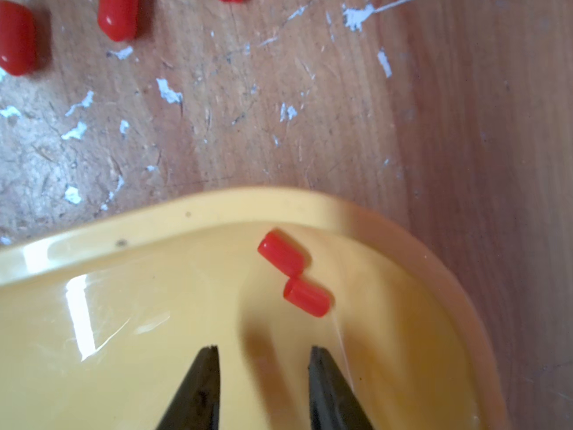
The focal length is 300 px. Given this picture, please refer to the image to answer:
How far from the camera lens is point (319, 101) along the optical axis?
11.6cm

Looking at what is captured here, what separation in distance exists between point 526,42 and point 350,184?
0.308 feet

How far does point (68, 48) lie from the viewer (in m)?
0.100

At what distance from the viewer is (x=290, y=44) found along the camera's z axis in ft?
0.366

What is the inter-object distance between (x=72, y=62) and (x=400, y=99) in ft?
0.411

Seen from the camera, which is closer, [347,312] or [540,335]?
[347,312]

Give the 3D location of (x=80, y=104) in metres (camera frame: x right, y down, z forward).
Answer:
(-0.075, -0.037, 0.103)

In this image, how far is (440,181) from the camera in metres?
0.128

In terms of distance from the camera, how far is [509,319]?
5.60 inches

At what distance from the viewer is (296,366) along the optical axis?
12.4cm

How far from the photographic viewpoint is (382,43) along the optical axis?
0.117m

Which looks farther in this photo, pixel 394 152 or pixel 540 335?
pixel 540 335

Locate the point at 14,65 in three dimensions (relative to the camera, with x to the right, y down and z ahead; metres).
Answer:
(-0.090, -0.046, 0.091)

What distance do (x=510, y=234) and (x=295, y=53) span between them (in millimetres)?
119

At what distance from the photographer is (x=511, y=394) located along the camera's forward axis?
14.7 centimetres

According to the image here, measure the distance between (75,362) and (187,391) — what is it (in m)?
0.069

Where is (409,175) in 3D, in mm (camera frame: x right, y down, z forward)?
(51, -16, 126)

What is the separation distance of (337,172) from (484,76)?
73 millimetres

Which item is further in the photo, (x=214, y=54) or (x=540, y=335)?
(x=540, y=335)

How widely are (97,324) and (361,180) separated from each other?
11.6 centimetres

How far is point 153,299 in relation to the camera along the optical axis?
11.4 centimetres
